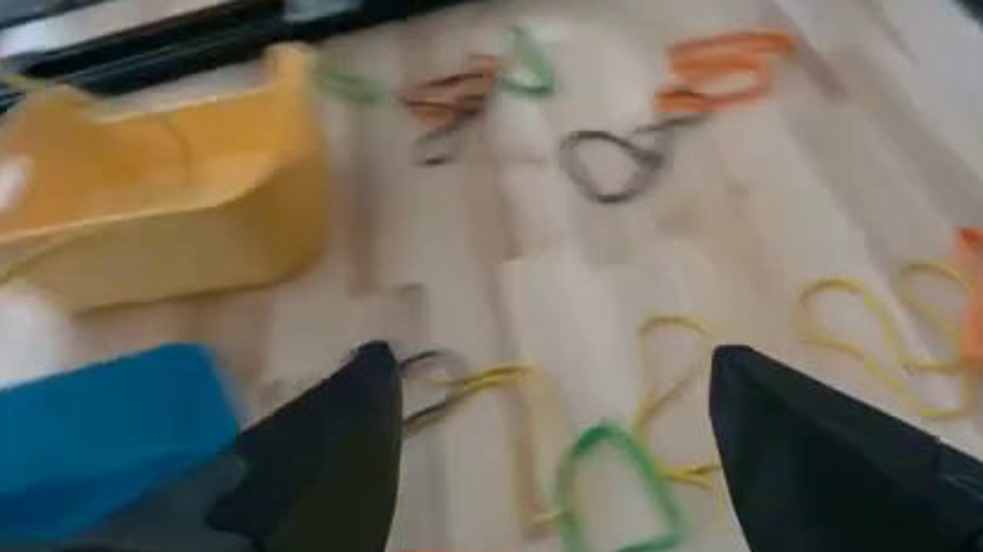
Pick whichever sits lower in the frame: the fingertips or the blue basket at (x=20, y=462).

In the frame, the blue basket at (x=20, y=462) appears lower than the fingertips.

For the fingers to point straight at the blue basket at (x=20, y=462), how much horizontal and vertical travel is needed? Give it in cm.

Shift it 24.0 cm to the left and 17.2 cm down.

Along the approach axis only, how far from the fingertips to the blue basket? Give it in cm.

Still 21.6 cm.

